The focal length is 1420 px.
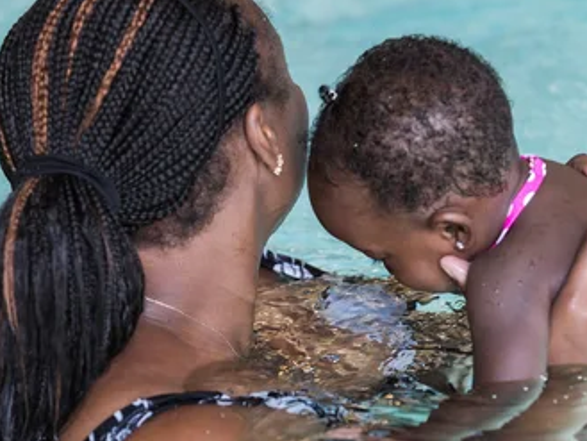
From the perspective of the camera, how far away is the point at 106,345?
2.26m

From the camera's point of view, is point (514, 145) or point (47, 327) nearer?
point (47, 327)

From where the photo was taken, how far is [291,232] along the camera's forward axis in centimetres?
427

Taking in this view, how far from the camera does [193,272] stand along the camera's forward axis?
246 centimetres

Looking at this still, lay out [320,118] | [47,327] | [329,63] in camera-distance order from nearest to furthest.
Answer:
1. [47,327]
2. [320,118]
3. [329,63]

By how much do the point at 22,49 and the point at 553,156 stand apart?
2.62m

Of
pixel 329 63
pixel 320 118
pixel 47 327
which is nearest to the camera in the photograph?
pixel 47 327

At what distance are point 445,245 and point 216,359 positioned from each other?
601mm

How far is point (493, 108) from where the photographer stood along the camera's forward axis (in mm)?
2729

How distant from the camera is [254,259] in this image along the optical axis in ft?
8.37

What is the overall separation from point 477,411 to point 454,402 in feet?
0.26

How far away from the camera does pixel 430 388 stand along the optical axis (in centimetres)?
277

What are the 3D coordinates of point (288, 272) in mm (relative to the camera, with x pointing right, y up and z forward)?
(-12, -116, 3191)

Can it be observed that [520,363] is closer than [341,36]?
Yes

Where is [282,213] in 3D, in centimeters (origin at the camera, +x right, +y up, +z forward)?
(-2, 1, 262)

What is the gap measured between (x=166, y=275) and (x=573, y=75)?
298cm

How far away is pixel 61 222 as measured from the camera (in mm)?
2183

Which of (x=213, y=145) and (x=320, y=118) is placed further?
(x=320, y=118)

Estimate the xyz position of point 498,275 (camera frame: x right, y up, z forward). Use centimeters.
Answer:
(39, -11, 272)

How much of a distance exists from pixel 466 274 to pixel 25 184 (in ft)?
3.23

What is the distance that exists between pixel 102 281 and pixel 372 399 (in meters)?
0.71

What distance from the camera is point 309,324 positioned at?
3033mm

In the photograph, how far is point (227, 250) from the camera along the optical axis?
2.48 metres
